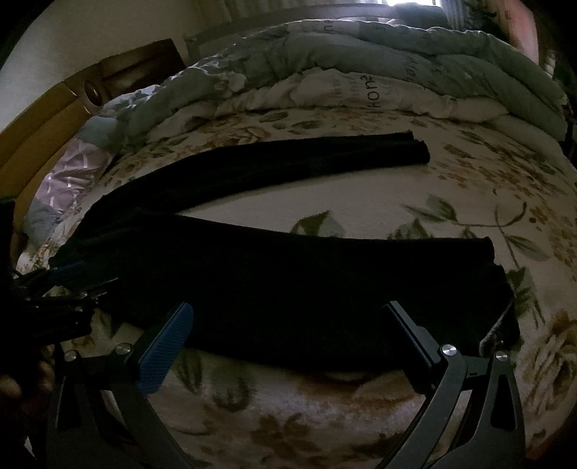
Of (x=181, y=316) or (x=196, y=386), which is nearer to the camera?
(x=181, y=316)

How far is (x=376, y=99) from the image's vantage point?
412 millimetres

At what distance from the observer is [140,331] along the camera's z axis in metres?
0.173

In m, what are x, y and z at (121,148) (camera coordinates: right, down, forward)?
(-0.616, -0.335, 0.610)

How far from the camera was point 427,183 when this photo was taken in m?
0.237

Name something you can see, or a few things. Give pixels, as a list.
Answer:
- wooden headboard [43, 119]

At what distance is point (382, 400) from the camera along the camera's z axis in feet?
0.346

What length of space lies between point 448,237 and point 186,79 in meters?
0.741

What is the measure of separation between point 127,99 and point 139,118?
0.273 metres

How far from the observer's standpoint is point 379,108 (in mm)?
428

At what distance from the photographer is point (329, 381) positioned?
0.123m

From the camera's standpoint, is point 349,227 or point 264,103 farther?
point 264,103

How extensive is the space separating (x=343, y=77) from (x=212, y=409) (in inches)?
24.09

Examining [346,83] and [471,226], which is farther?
[346,83]

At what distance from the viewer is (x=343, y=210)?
0.234m

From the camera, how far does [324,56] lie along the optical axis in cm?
40.3

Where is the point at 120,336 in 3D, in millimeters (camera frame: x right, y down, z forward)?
(-176, 104, 170)

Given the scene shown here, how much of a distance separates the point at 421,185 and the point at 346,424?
26.4 cm
